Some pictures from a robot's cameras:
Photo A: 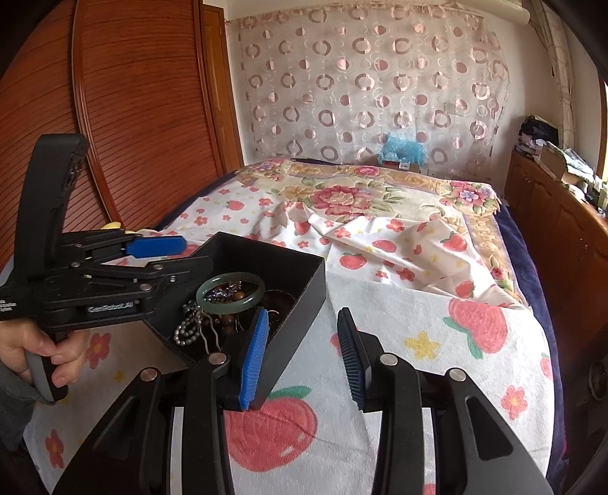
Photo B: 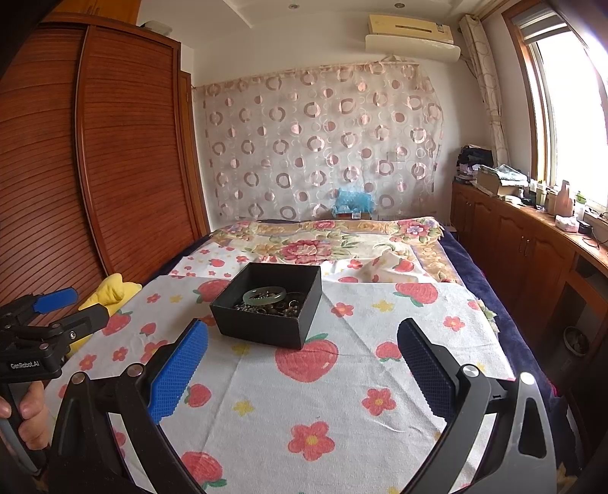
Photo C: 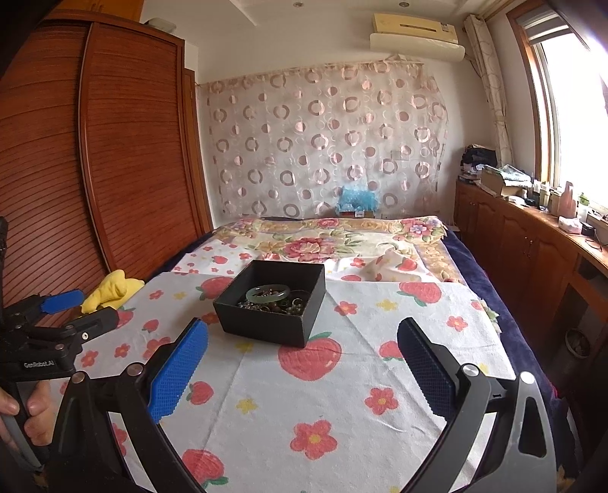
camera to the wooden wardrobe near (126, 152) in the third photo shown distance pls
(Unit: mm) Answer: 757
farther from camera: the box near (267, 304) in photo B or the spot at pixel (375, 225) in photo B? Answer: spot at pixel (375, 225) in photo B
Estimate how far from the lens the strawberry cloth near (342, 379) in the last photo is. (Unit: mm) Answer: 236
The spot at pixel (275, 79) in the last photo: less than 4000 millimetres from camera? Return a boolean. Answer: true
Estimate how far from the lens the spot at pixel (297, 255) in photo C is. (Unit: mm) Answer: 1148
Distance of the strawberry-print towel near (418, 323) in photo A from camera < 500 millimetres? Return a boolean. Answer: true
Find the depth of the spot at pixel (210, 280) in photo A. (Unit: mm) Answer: 237
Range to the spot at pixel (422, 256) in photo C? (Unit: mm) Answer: 1021
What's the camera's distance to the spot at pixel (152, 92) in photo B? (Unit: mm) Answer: 828
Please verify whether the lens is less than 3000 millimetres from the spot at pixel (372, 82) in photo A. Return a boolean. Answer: true
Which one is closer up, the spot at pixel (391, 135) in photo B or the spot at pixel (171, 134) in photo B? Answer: spot at pixel (171, 134) in photo B
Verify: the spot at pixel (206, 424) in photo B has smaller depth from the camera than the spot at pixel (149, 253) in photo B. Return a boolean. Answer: true
